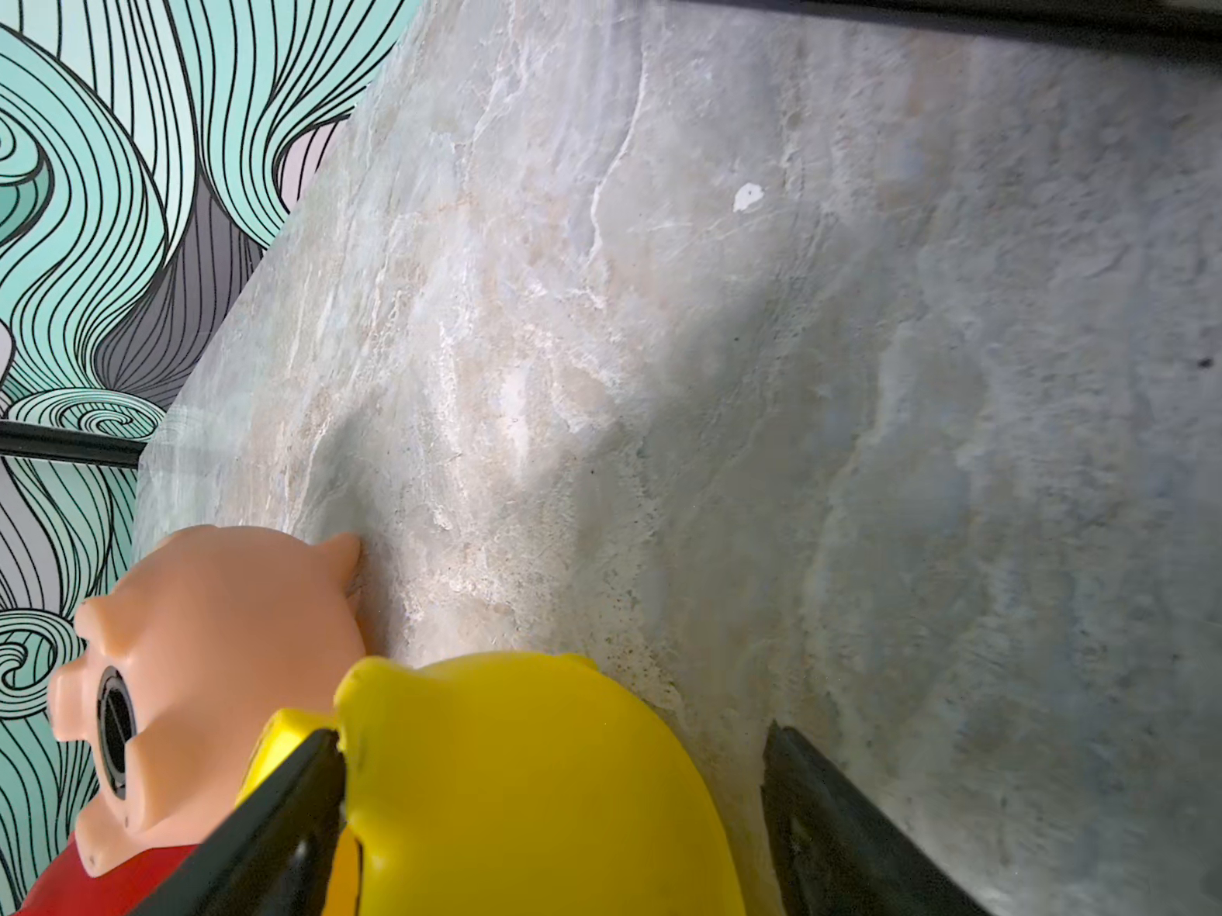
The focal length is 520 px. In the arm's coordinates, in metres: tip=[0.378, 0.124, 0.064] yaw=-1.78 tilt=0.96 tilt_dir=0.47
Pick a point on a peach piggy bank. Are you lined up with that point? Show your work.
Peach piggy bank: pixel (219, 634)
Going straight down, the gripper lands at: (699, 706)
Offset right in the image ≈ -0.149 m
Offset up in the image ≈ 0.011 m
Image right, in the arm's axes = (cos(yaw), sin(yaw)) = (cos(-1.78), sin(-1.78)) = (-0.208, -0.978)
Image up, in the arm's axes = (-sin(yaw), cos(yaw)) = (0.978, -0.208)
Move = offset right × image right + offset up × image up = -0.149 × (-0.208, -0.978) + 0.011 × (0.978, -0.208) = (0.042, 0.143) m
New position = tip + move = (0.378, 0.124) + (0.042, 0.143) = (0.420, 0.267) m
Length of the move = √(0.042² + 0.143²) = 0.149 m
Lined up (within 0.02 m)? 0.149 ≥ 0.02, so no
